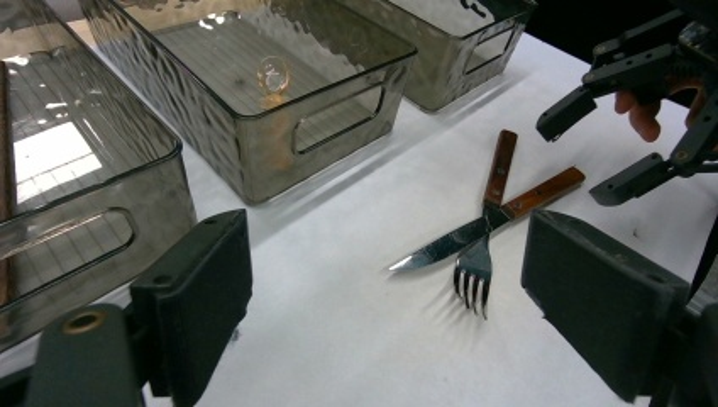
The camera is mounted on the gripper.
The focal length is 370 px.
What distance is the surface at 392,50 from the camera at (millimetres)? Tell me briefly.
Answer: Seen from the camera, the surface at 392,50 lies at a depth of 288 millimetres.
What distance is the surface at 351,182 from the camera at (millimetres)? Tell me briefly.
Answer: Seen from the camera, the surface at 351,182 lies at a depth of 281 millimetres.
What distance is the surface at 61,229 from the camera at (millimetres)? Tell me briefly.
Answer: Seen from the camera, the surface at 61,229 lies at a depth of 152 millimetres.
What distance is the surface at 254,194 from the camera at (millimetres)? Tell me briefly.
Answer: Seen from the camera, the surface at 254,194 lies at a depth of 241 millimetres.
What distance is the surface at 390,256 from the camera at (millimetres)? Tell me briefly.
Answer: Seen from the camera, the surface at 390,256 lies at a depth of 243 millimetres.
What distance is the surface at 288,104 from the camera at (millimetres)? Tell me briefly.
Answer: Seen from the camera, the surface at 288,104 lies at a depth of 207 millimetres.
